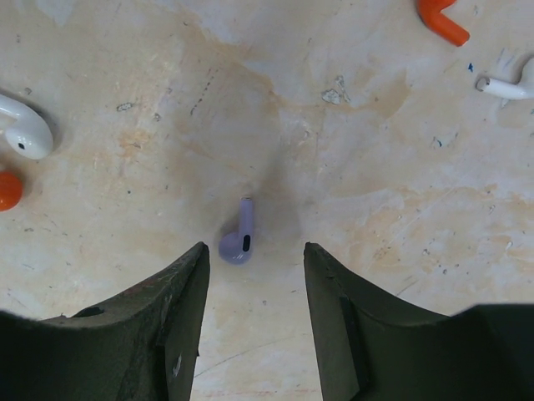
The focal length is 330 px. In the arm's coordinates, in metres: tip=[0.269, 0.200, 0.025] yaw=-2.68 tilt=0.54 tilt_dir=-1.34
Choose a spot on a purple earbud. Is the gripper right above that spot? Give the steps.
Purple earbud: at (239, 238)
Going straight down, the gripper lands at: (256, 236)
Error right in the image: about -0.008 m
Error up in the image: about 0.000 m
Image right, in the arm's axes = (cos(yaw), sin(yaw)) = (cos(-2.68), sin(-2.68)) = (-0.895, -0.445)
Image up, in the arm's axes = (-sin(yaw), cos(yaw)) = (0.445, -0.895)
Move = error right * image right + error up * image up = -0.008 * (-0.895, -0.445) + 0.000 * (0.445, -0.895) = (0.007, 0.004) m
Goal = tip + move = (0.269, 0.200) + (0.007, 0.004) = (0.276, 0.204) m
Distance to move = sqrt(0.007^2 + 0.004^2) = 0.008 m
Lined up (within 0.02 m)? 0.008 < 0.02, so yes
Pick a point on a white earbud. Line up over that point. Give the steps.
White earbud: at (25, 129)
Going straight down, the gripper lands at: (256, 236)
Error right in the image: about -0.087 m
Error up in the image: about 0.053 m
Image right, in the arm's axes = (cos(yaw), sin(yaw)) = (cos(-2.68), sin(-2.68)) = (-0.895, -0.445)
Image up, in the arm's axes = (-sin(yaw), cos(yaw)) = (0.445, -0.895)
Move = error right * image right + error up * image up = -0.087 * (-0.895, -0.445) + 0.053 * (0.445, -0.895) = (0.101, -0.009) m
Goal = tip + move = (0.269, 0.200) + (0.101, -0.009) = (0.370, 0.191) m
Distance to move = sqrt(0.101^2 + (-0.009)^2) = 0.101 m
Lined up to begin with (within 0.02 m)? 0.101 >= 0.02, so no
